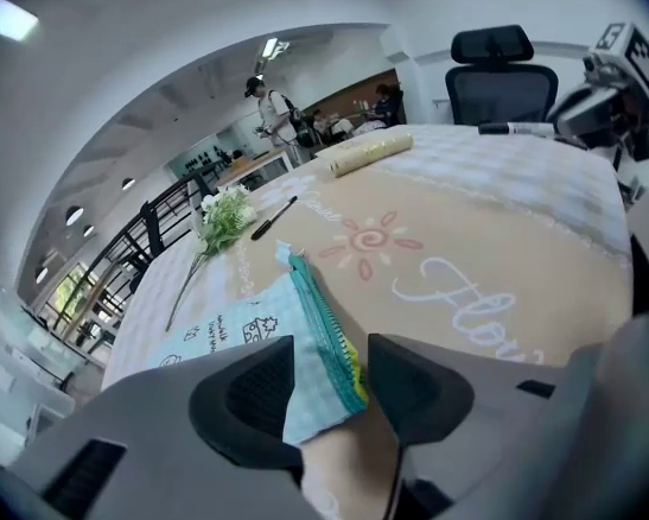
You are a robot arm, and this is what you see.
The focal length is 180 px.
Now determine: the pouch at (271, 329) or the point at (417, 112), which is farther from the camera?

The point at (417, 112) is farther.

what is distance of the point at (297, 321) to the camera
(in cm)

13.2 cm, roughly.

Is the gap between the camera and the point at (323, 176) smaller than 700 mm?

yes

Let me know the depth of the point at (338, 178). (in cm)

39.4 cm from the camera.

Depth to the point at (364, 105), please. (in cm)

314.6 cm or so.

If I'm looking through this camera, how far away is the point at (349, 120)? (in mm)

The camera is 3464 mm from the point at (349, 120).

